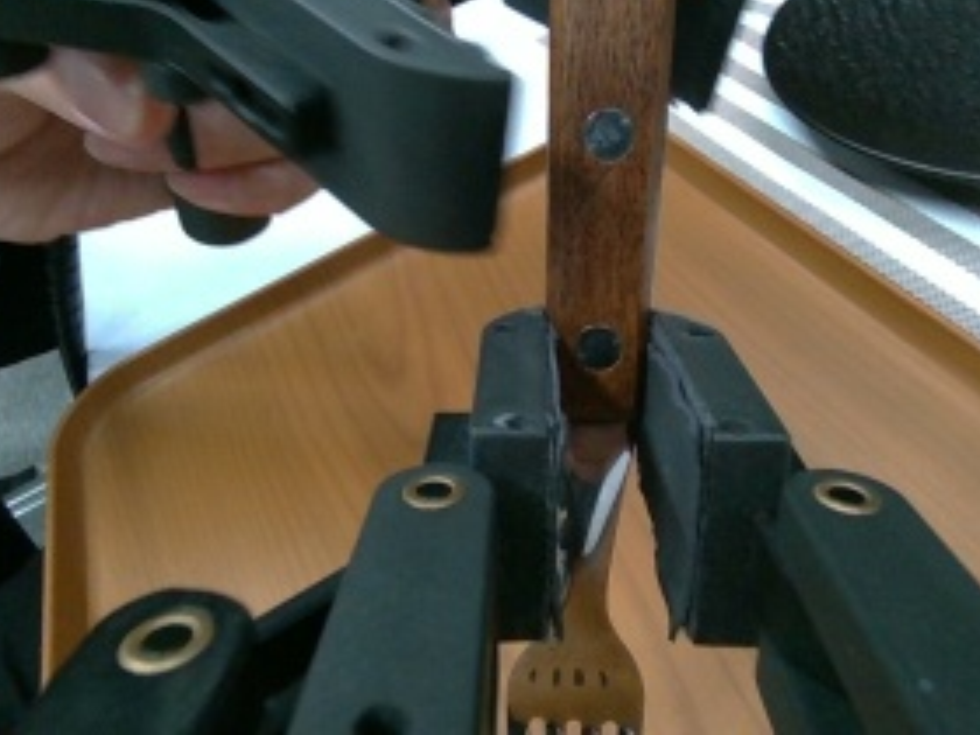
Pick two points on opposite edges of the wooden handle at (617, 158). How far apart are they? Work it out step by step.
Real size: about 1.1 cm
Edges: (550, 155), (659, 161)
Size in the image = sqrt((659 - 550)^2 + (161 - 155)^2) = 109 px
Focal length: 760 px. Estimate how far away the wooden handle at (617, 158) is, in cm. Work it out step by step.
Depth = focal length * real size / size in the image = 760 * 1.1 / 109 = 7.7 cm
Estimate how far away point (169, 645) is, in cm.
5.5
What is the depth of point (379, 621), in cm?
5.2
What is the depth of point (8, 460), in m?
1.393
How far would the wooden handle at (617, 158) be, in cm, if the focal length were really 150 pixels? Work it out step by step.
Depth = focal length * real size / size in the image = 150 * 1.1 / 109 = 1.5 cm
